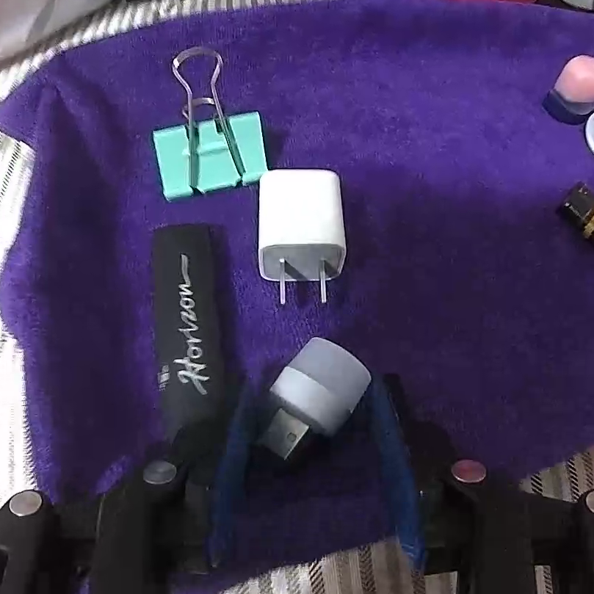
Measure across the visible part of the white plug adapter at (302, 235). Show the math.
Actual size ~ 3.7 cm
Endpoints: (302, 169), (302, 281)
Size in the image = 281 - 169 = 112 px
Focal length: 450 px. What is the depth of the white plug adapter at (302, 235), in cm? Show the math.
Distance from the camera = focal length * actual size / size in the image = 450 * 3.7 / 112 = 14.9 cm
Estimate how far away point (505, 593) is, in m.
0.05
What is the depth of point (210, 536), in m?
0.07
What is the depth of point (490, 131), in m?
0.20
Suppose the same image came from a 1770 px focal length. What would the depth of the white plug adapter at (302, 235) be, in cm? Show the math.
Distance from the camera = focal length * actual size / size in the image = 1770 * 3.7 / 112 = 58.5 cm
